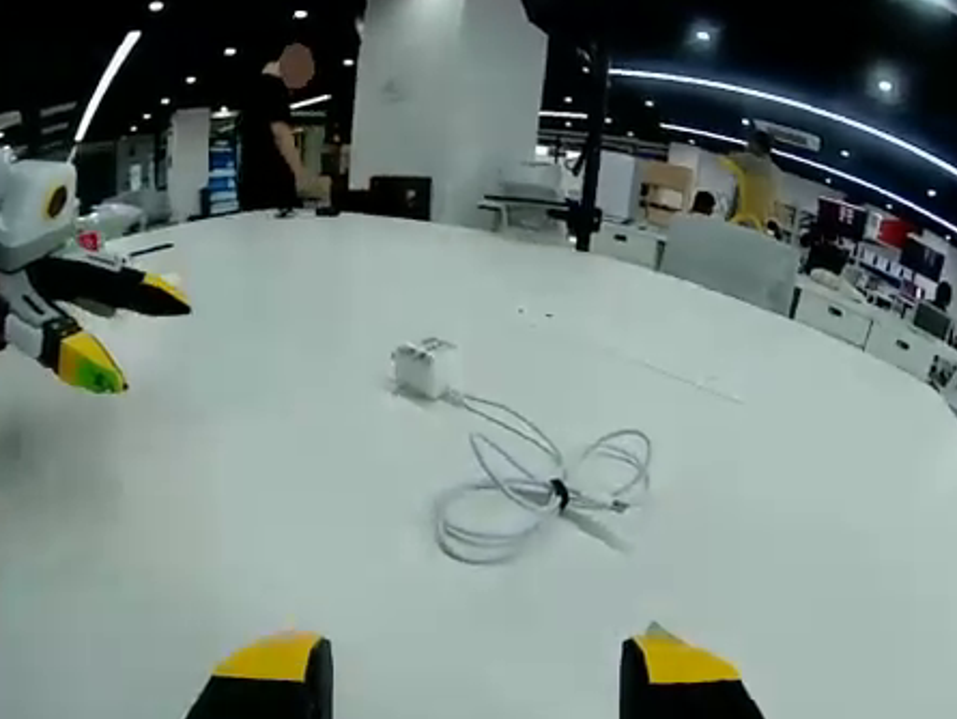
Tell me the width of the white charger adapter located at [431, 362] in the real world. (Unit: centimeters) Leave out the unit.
5.1
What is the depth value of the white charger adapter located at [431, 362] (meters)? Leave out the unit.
0.317
